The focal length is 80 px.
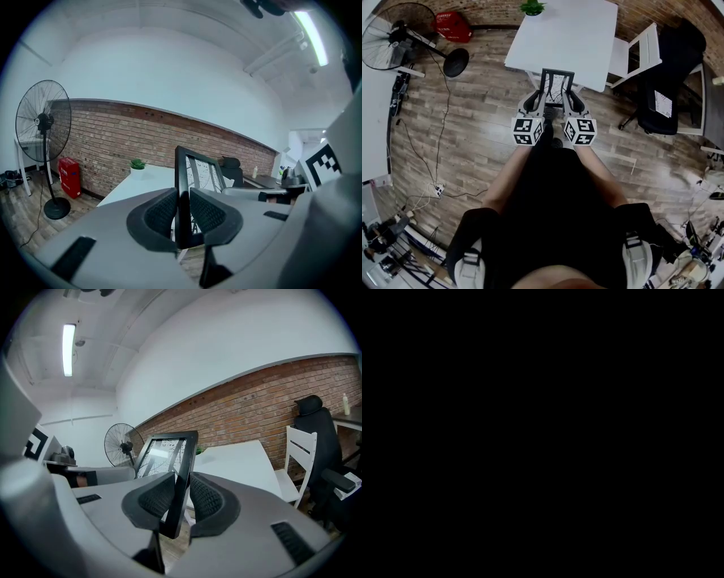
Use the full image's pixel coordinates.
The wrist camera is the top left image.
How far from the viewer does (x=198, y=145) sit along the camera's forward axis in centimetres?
115.9

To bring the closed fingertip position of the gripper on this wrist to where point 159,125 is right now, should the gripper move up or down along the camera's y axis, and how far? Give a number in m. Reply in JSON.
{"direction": "up", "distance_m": 0.304}

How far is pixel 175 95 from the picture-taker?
3.024ft

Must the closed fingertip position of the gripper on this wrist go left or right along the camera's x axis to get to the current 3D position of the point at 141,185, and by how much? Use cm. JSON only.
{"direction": "left", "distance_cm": 29.2}

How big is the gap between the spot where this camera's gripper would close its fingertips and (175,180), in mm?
21

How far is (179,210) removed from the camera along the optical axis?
9.8 centimetres

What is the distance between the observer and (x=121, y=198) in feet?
1.167

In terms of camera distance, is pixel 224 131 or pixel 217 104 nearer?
pixel 217 104

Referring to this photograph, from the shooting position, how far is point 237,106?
43.63 inches

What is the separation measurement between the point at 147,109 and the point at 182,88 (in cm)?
50.1

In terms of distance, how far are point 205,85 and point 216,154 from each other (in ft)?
3.270

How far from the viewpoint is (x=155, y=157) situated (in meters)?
1.051

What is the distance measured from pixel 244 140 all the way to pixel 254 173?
0.637m

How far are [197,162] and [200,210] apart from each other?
81 mm

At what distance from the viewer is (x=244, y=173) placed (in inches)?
54.97

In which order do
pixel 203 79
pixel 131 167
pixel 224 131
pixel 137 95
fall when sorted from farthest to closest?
pixel 224 131, pixel 203 79, pixel 137 95, pixel 131 167

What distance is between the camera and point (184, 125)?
3.618 feet

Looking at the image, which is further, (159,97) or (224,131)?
(224,131)

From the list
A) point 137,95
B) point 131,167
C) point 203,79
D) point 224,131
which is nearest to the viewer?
point 131,167

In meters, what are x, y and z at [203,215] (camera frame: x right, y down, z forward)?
(0.024, 0.077, 0.076)

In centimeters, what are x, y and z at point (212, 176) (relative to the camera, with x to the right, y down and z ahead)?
(5.6, 5.9, 15.0)

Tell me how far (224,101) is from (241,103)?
0.359 metres

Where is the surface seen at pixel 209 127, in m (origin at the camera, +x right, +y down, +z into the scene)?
(0.391, -0.261, 1.178)

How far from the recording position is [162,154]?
106.5 cm

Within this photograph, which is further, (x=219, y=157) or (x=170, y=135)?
(x=219, y=157)

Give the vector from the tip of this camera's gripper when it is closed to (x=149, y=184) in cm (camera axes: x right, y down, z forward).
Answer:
(-24.9, 24.1, 48.1)

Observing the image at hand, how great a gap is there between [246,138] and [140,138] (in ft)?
5.612
